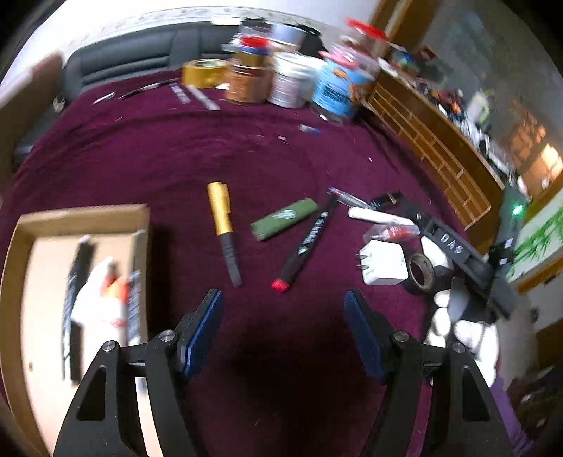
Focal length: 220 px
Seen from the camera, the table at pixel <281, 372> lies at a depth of 15.4 cm.
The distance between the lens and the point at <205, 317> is 8.5 cm.
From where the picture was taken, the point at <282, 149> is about 29.8 cm away.
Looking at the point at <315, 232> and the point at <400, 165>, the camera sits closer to the point at <315, 232>.
